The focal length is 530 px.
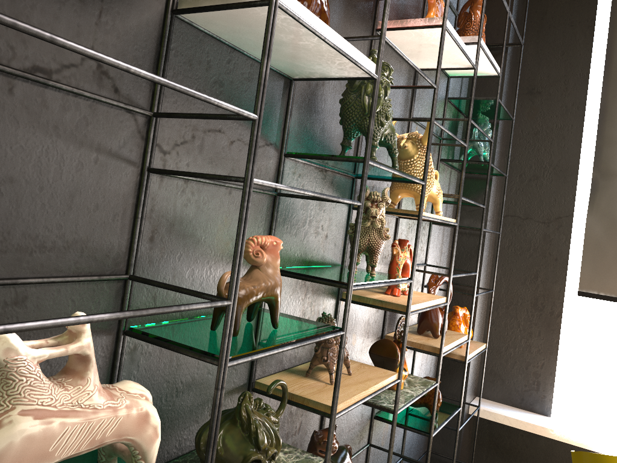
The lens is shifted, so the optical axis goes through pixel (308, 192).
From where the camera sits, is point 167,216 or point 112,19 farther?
point 167,216

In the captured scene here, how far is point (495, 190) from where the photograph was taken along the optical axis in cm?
331

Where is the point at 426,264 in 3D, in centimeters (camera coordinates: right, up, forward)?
(62, -38, 280)

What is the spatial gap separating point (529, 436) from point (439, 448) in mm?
555

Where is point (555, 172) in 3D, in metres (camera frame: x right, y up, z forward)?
(1.53, 0.13, 3.30)

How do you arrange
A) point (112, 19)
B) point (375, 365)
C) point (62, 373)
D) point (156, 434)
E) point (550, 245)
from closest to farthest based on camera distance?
point (62, 373)
point (156, 434)
point (112, 19)
point (375, 365)
point (550, 245)

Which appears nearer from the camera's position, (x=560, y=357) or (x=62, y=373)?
(x=62, y=373)

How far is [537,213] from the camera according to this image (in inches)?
131

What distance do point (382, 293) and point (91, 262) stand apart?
1.31 metres

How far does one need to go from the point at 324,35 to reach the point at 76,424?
0.86 meters

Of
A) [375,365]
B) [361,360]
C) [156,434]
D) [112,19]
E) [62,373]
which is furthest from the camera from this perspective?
[361,360]

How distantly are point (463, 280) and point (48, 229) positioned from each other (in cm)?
272

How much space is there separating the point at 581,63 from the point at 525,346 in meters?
1.78

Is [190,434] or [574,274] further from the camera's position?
[574,274]

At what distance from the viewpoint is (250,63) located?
1373 mm

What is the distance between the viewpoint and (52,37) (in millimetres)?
613

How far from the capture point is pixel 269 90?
1.45 meters

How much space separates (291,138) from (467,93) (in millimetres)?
1973

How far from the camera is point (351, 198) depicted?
6.42 feet

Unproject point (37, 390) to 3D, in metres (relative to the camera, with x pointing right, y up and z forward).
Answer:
(-0.38, -0.28, 0.74)

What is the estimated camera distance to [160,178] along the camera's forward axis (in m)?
1.14

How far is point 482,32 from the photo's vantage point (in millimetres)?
2458

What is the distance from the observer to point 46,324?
0.64 metres
